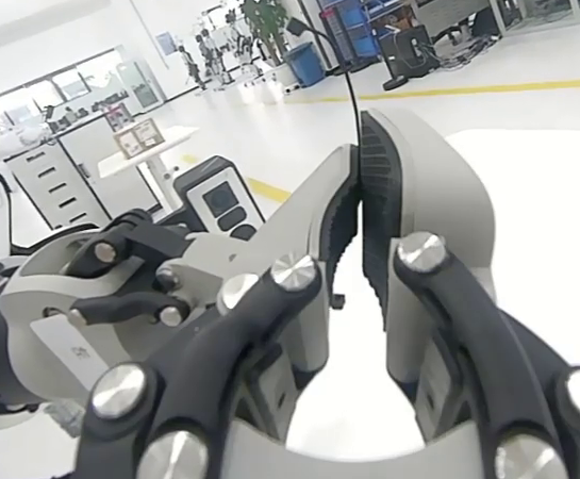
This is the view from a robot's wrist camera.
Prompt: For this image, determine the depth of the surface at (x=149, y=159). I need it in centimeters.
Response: 283.7

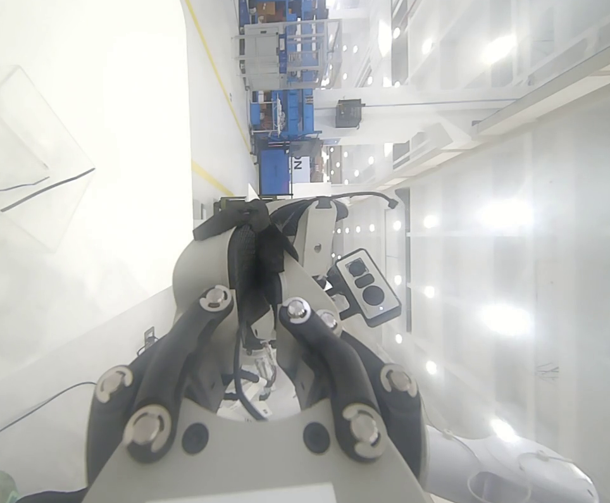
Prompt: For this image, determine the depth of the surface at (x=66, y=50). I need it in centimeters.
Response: 23.4

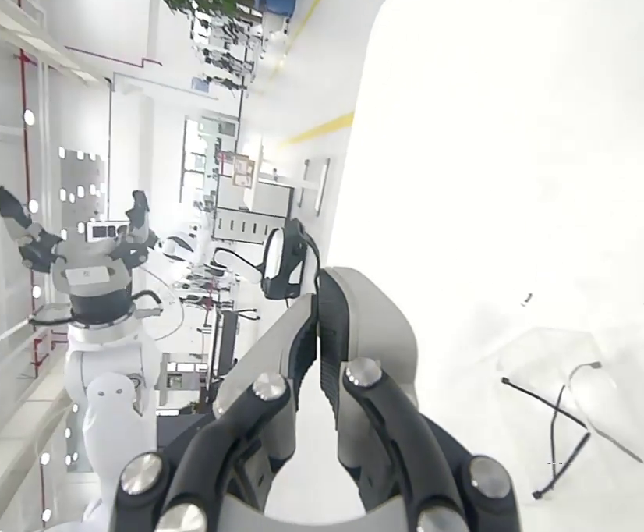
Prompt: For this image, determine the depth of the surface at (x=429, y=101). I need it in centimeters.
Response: 42.9

